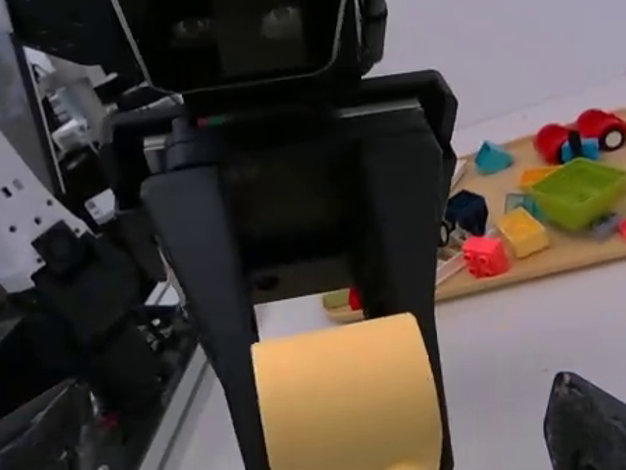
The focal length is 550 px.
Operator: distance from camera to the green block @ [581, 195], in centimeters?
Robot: I'd say 50.5 cm.
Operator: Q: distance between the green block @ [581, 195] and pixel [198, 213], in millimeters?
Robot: They're about 467 mm apart.
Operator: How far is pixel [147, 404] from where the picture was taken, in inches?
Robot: About 19.3 in from the camera.
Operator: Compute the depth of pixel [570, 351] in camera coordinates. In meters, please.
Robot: That's 0.405 m.
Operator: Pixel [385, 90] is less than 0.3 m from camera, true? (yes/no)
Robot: Yes.
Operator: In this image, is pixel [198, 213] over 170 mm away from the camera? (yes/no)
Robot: No.
